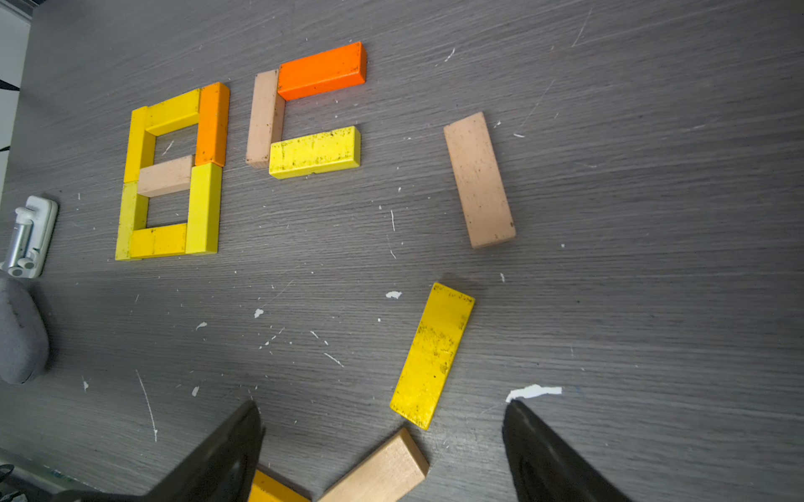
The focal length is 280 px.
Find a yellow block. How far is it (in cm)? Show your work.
Location: (432, 354)
Opposite edges: (408, 420), (455, 290)
Size in the image = √((455 − 408)² + (420 − 290)²) = 138 px
Real size ≈ 9.2 cm
Distance = focal length × real size / size in the image = 280 × 9.2 / 138 = 18.7 cm
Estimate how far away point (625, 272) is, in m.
0.173
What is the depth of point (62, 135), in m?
0.473
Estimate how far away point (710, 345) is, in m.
0.155
